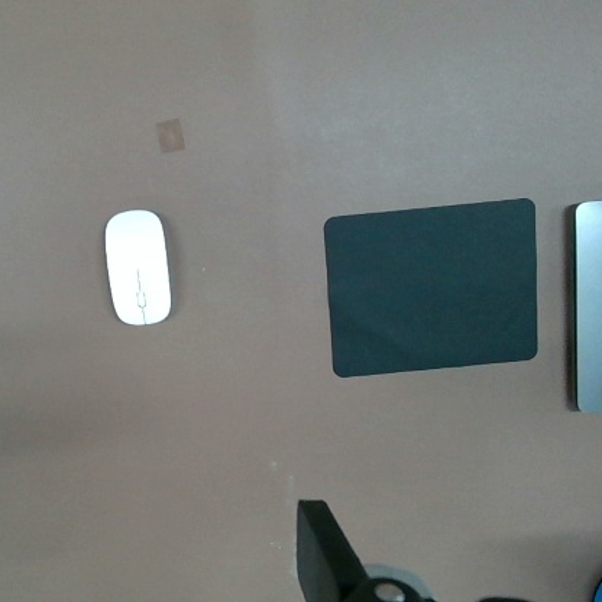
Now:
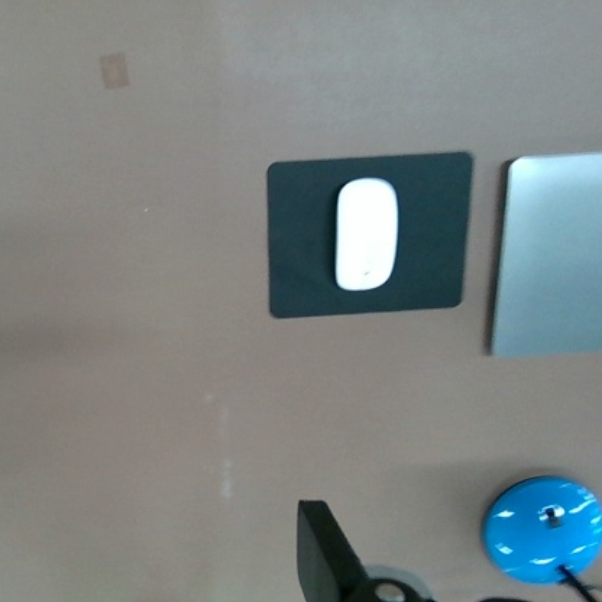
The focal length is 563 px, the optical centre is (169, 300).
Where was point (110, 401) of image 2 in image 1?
[170, 471]
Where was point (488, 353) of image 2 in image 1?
[573, 409]
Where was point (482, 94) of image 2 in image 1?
[537, 142]
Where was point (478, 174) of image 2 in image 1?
[541, 220]
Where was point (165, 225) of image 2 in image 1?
[224, 283]
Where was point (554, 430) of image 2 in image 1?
out of view
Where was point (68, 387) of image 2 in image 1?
[126, 456]
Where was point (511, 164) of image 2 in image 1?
[575, 209]
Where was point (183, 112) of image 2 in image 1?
[238, 172]
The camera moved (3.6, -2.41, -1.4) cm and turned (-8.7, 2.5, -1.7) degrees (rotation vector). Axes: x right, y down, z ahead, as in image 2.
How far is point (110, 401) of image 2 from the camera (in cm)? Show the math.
Same point in image 1: (170, 471)
Lens distortion: small
With the camera's turn undone = (170, 471) rotated by (8.7, -2.5, 1.7) degrees = (142, 381)
Shift in x = 142 − 110 = 32 px
Pixels from centre = 142 − 169 = -27 px
Depth = (focal length × move right − pixels from centre × move ahead) / shift = (563 × 3.6 − (-27) × (-1.4)) / 32 = (2026.8 − 37.8) / 32 = 1989 / 32 = 62.2 cm
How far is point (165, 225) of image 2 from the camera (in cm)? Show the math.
Same point in image 1: (224, 283)
Lens distortion: small
With the camera's turn undone = (224, 283) rotated by (8.7, -2.5, 1.7) degrees = (202, 198)
Shift in x = 202 − 165 = 37 px
Pixels from centre = 202 − 169 = 33 px
Depth = (focal length × move right − pixels from centre × move ahead) / shift = (563 × 3.6 − 33 × (-1.4)) / 37 = (2026.8 − (-46.2)) / 37 = 2073 / 37 = 56.0 cm
